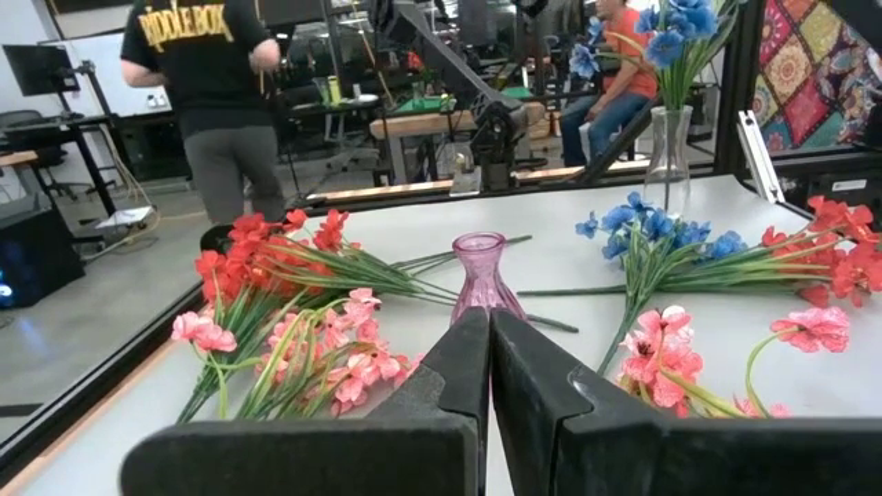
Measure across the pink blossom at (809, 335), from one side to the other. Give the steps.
True size: about 2.6 cm
Edge pixels: (809, 309), (809, 352)
Size in the image = 352 - 309 = 43 px
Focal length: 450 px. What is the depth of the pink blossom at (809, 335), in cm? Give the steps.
Depth = focal length * true size / size in the image = 450 * 2.6 / 43 = 27.2 cm
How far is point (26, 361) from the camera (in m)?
2.166
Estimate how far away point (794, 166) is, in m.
0.690
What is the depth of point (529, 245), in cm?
56.2
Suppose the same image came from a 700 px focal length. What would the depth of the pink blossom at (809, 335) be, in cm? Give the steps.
Depth = focal length * true size / size in the image = 700 * 2.6 / 43 = 42.3 cm
